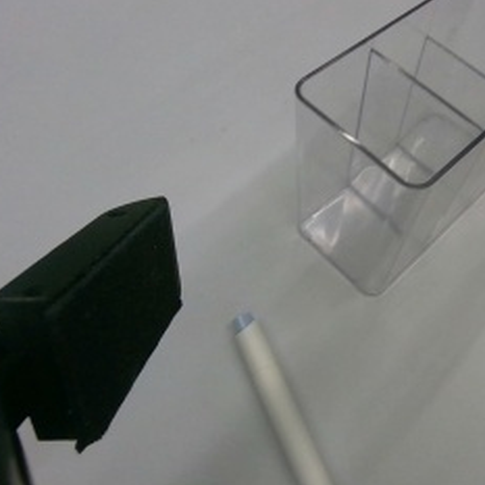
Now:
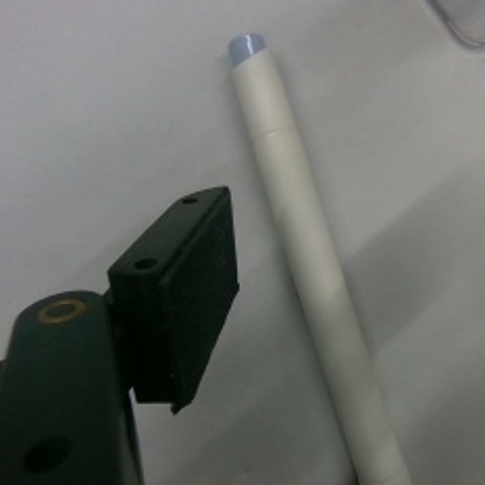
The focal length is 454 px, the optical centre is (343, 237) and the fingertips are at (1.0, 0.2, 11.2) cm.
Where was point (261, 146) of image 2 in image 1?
[257, 377]
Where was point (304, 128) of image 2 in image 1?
[288, 374]
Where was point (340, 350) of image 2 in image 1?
out of view
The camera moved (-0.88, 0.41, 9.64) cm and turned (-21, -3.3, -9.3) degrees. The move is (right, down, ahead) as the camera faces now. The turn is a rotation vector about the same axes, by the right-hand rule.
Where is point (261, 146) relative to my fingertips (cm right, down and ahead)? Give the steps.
Same point in image 1: (257, 377)
Lens distortion: small
Corrected for the turn = (257, 377) rotated by (21, 3.3, 9.3) degrees = (279, 194)
Disparity in y = 194 - 146 = 48 px
Pixels from centre = 194 - 237 = -43 px
Depth = (focal length * move down - pixels from centre * move ahead) / disparity = (454 * 0.41 - (-43) * 9.64) / 48 = (186.14 - (-414.52)) / 48 = 600.66 / 48 = 12.5 cm
Right of the camera = (x - centre x) * depth / focal length = (261 - 343) * 12.5 / 454 = -2.3 cm
Down from the camera = (y - centre y) * depth / focal length = (146 - 237) * 12.5 / 454 = -2.5 cm
From the fingertips = (right, down, depth) - fingertips = (-2.3, -2.5, 12.5) - (1.0, 0.2, 11.2) = (-3.3, -2.7, 1.3) cm
Would the fingertips close on that exact spot? no
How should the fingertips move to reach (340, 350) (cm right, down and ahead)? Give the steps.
Same point in image 1: out of view, so can't triangulate
Estimated depth ~ 11.7 cm
Right of the camera = (x - centre x) * depth / focal length = (340 - 343) * 11.7 / 454 = -0.1 cm
Down from the camera = (y - centre y) * depth / focal length = (350 - 237) * 11.7 / 454 = 2.9 cm
From the fingertips = (right, down, depth) - fingertips = (-0.1, 2.9, 11.7) - (1.0, 0.2, 11.2) = (-1.1, 2.7, 0.5) cm
Would the fingertips close on that exact spot? no
